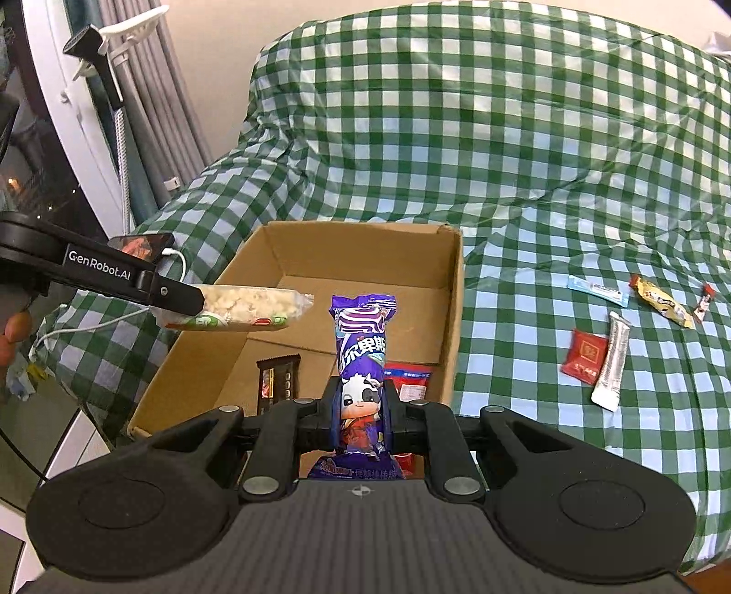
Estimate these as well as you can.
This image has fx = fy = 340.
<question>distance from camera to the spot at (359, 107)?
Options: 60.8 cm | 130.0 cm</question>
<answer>60.8 cm</answer>
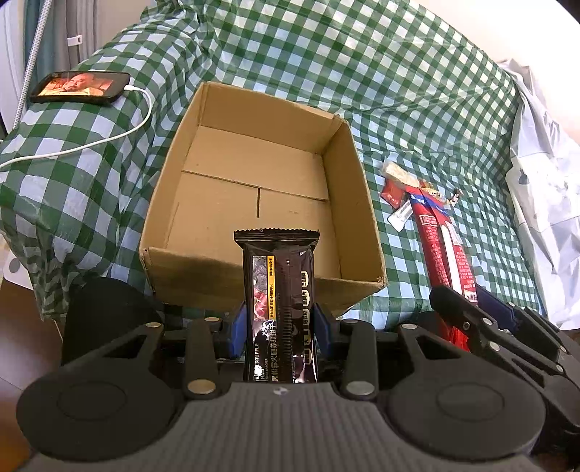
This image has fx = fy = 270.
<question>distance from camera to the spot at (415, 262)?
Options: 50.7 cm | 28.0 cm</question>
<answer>50.7 cm</answer>
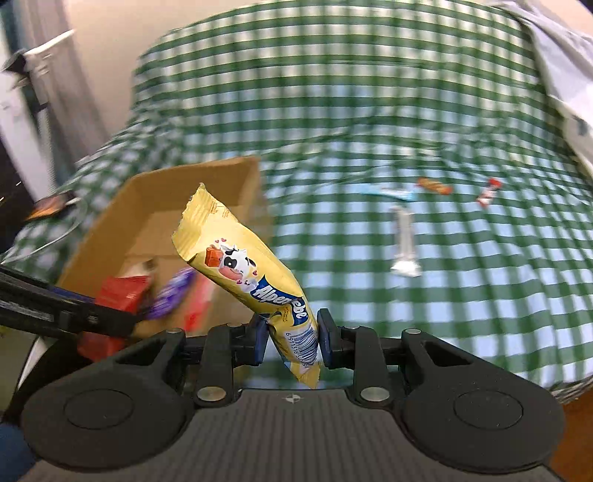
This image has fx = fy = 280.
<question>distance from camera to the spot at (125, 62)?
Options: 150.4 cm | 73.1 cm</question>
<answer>73.1 cm</answer>
